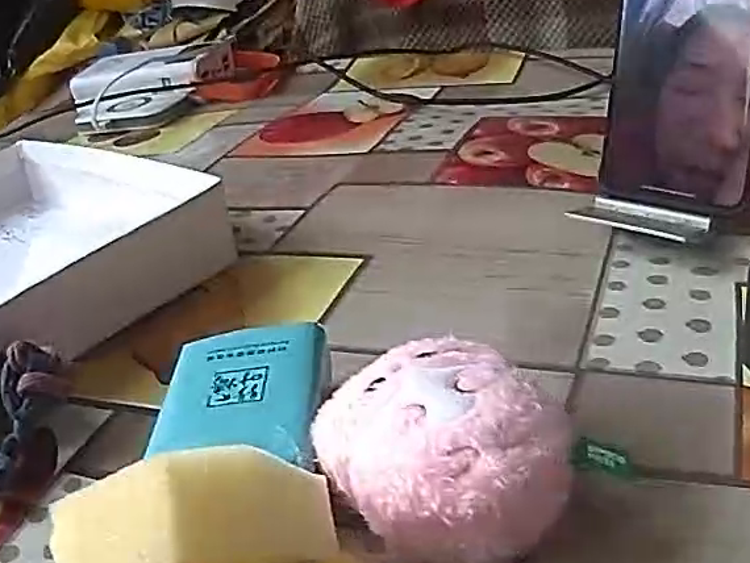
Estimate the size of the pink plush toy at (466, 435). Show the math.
Real size ≈ 5.3 cm
Edge pixels: (373, 529), (525, 378)
Size in pixels = sqrt((525 - 373)^2 + (529 - 378)^2) = 214 px
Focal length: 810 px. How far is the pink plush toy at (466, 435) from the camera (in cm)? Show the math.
Depth = focal length * real size / size in pixels = 810 * 5.3 / 214 = 20.1 cm
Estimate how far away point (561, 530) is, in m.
0.215
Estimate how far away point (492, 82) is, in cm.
58.1
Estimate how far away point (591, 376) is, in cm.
27.2
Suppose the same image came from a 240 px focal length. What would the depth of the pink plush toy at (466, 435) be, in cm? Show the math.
Depth = focal length * real size / size in pixels = 240 * 5.3 / 214 = 5.9 cm
